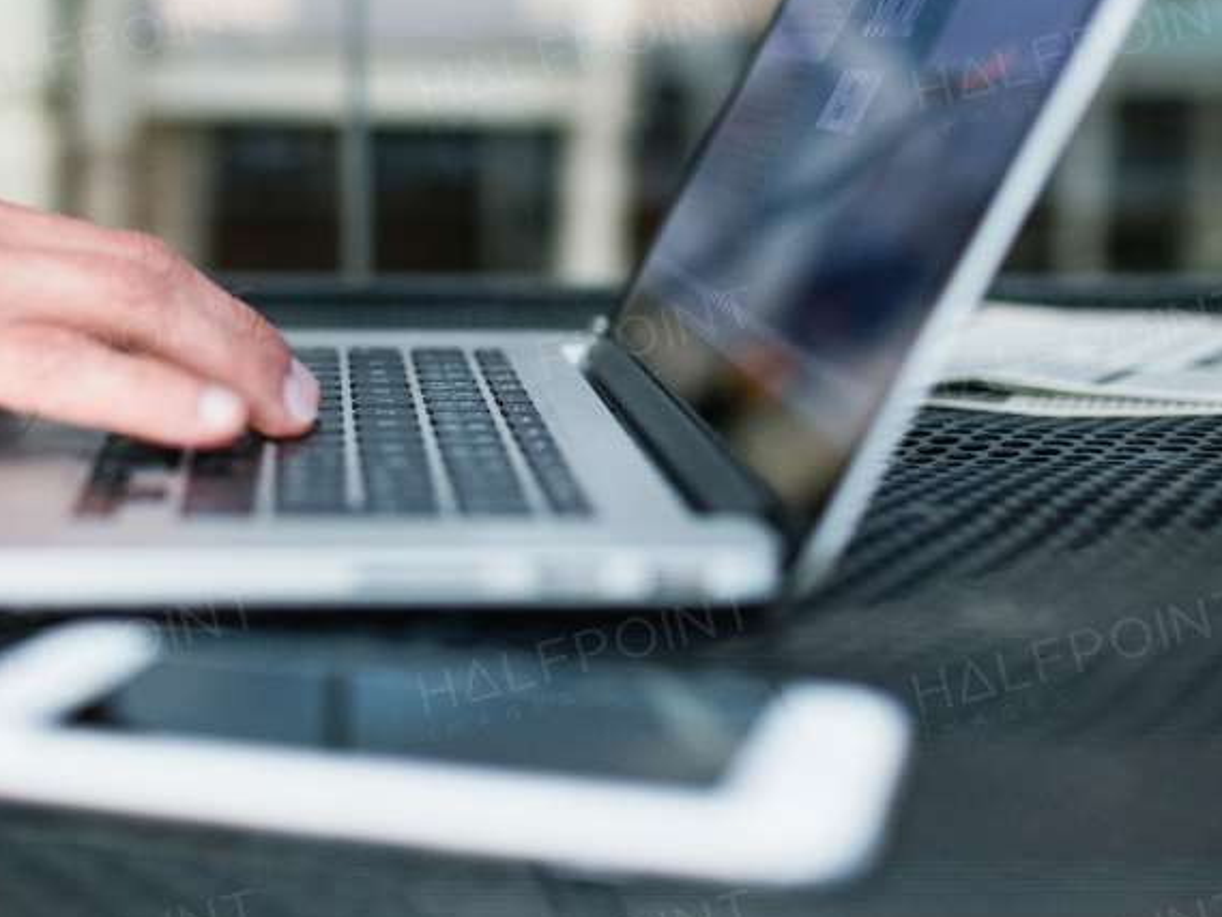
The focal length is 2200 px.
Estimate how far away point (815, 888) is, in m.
0.257
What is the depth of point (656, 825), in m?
0.260
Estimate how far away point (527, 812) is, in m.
0.264
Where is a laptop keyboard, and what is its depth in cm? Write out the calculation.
Pixel: (366, 447)
Endpoints: (91, 479), (548, 430)
Size in pixels = sqrt((548 - 91)^2 + (479 - 430)^2) = 460 px
Physical size: about 8.9 cm
Distance from the camera = focal length * physical size / size in pixels = 2200 * 8.9 / 460 = 42.6 cm
